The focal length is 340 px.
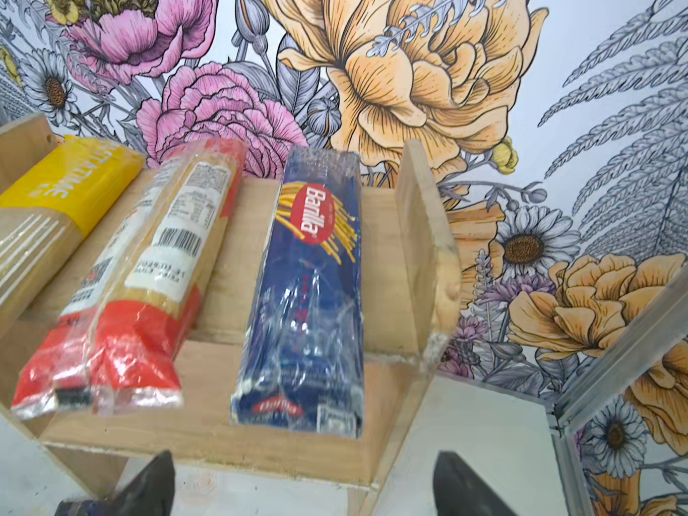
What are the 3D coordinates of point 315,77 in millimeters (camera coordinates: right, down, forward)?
(-42, -230, 476)

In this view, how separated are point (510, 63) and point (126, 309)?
465 millimetres

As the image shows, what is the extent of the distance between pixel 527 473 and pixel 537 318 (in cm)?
24.9

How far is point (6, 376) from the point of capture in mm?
293

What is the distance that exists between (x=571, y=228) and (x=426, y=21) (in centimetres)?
32.7

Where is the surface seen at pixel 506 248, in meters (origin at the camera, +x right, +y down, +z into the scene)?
(0.247, -0.011, 0.559)

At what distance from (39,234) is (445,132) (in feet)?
1.50

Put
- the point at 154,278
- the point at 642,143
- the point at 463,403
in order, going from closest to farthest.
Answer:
the point at 154,278
the point at 642,143
the point at 463,403

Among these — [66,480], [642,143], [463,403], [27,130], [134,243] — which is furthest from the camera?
[463,403]

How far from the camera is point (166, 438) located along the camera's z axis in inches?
13.97

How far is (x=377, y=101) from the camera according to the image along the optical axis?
1.566 ft

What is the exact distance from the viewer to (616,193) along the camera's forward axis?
1.585 feet

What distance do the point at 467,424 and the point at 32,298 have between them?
683 millimetres

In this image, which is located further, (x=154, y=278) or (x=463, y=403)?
(x=463, y=403)

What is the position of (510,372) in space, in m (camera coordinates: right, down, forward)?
(0.328, 0.216, 0.711)

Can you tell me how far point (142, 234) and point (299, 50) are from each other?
1.157ft

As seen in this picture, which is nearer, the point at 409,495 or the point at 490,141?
the point at 490,141

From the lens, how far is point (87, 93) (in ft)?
1.83

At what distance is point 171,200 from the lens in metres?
0.25

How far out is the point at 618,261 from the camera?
1.746 ft

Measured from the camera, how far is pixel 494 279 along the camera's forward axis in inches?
23.42

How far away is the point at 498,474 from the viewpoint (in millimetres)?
591

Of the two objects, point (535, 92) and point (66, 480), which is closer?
point (535, 92)
